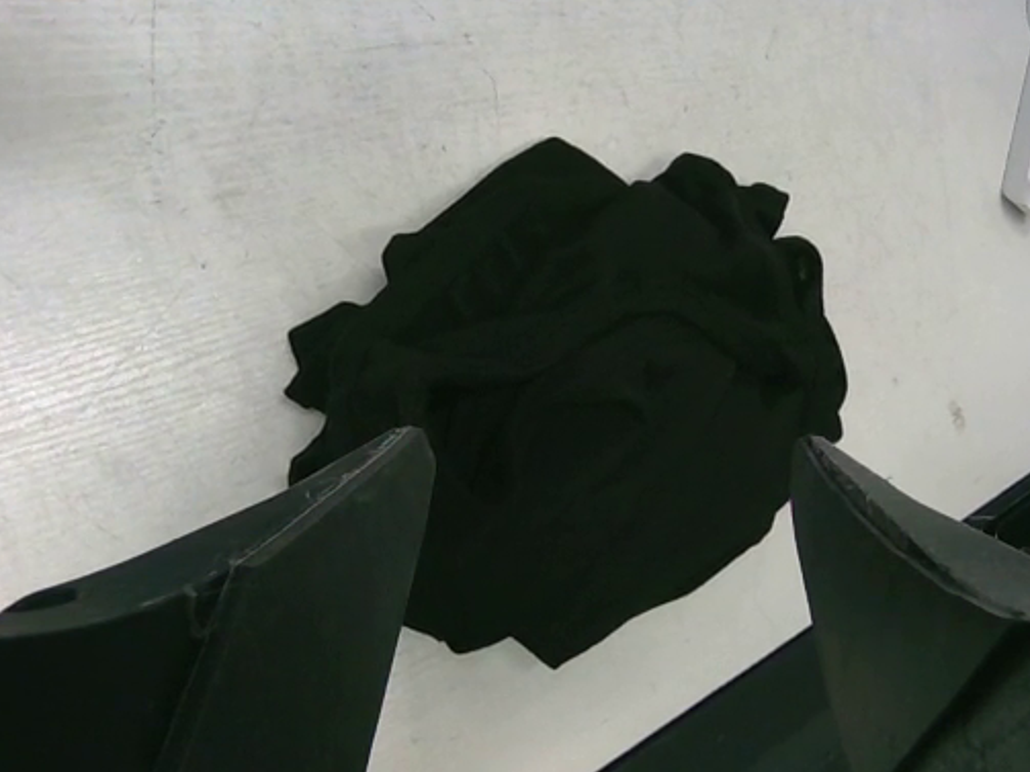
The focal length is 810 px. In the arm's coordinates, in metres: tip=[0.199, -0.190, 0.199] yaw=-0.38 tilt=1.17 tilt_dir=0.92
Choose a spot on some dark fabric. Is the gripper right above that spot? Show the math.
Dark fabric: at (609, 351)
Going straight down, the gripper lands at: (368, 486)
Offset right in the picture ~ 0.065 m
Offset up in the picture ~ 0.048 m
Picture right, in the arm's axes = (cos(yaw), sin(yaw)) = (cos(-0.38), sin(-0.38)) = (0.929, -0.371)
Picture up, in the arm's axes = (-sin(yaw), cos(yaw)) = (0.371, 0.929)
Move = offset right * picture right + offset up * picture up = 0.065 * (0.929, -0.371) + 0.048 * (0.371, 0.929) = (0.078, 0.020) m
Goal = tip + move = (0.199, -0.190) + (0.078, 0.020) = (0.277, -0.170) m
Length of the move = sqrt(0.078**2 + 0.020**2) = 0.081 m
Lined up (within 0.02 m)? 0.081 >= 0.02, so no
